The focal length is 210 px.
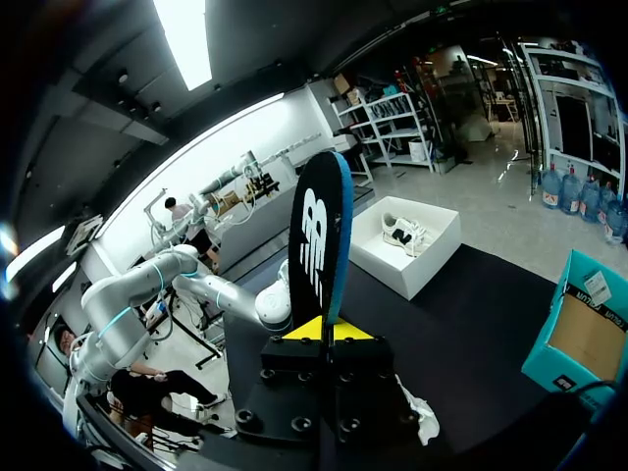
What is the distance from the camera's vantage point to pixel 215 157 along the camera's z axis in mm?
3765

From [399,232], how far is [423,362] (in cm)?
48.4

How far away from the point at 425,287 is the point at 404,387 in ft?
1.040

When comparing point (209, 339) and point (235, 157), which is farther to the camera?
point (235, 157)

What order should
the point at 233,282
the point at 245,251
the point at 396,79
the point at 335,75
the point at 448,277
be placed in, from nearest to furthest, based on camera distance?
the point at 448,277 < the point at 233,282 < the point at 245,251 < the point at 396,79 < the point at 335,75

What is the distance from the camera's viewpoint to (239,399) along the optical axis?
492 millimetres

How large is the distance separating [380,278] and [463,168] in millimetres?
3123

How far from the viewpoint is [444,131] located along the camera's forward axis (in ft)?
9.021

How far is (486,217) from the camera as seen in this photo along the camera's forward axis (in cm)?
169.0

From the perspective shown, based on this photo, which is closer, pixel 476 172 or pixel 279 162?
pixel 476 172

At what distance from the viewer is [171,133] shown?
3093 millimetres

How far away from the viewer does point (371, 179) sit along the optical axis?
3720 millimetres

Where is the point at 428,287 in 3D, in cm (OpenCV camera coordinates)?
(31.4, 14.4, 58.7)

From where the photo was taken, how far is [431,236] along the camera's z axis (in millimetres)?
678

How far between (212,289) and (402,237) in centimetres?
70.1

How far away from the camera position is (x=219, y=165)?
12.643ft

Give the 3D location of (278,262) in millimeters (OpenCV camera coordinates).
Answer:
(-291, 122, 1159)
